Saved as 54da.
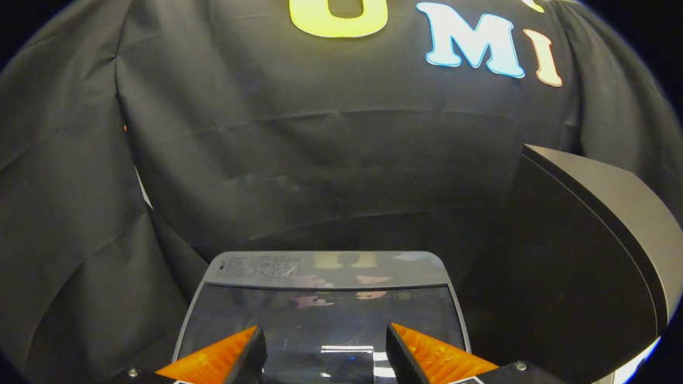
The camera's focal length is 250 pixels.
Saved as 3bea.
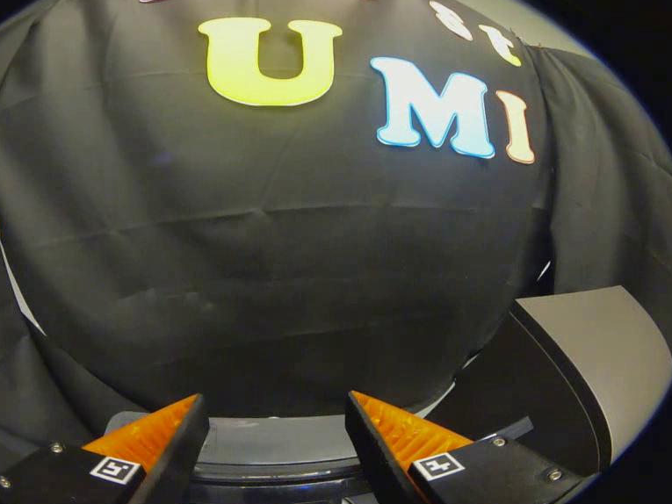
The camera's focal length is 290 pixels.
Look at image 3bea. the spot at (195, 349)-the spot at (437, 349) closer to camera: The spot at (195, 349)
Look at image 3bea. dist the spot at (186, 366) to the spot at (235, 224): 0.440 m
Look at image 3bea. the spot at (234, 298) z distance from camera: 0.633 m
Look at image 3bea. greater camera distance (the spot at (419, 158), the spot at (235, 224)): The spot at (419, 158)
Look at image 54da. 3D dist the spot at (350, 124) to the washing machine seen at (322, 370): 0.665 m
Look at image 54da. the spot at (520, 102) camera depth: 0.680 m
